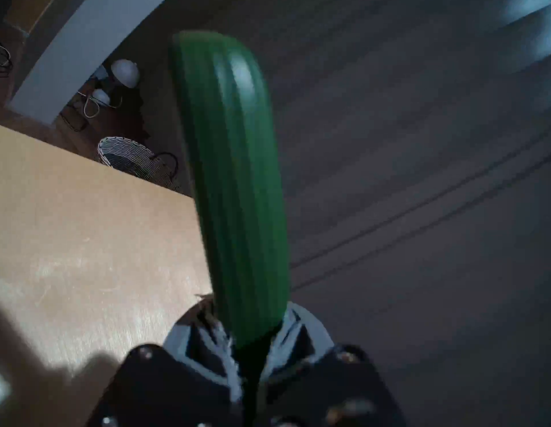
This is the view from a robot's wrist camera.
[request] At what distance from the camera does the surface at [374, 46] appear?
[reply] 121.1 cm
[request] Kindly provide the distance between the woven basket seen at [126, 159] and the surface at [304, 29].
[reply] 111.3 cm
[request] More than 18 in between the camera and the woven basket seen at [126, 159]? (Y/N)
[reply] Y
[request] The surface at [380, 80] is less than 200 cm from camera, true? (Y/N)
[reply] Y
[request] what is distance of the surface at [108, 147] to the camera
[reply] 103.1 cm
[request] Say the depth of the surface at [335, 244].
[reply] 110.7 cm
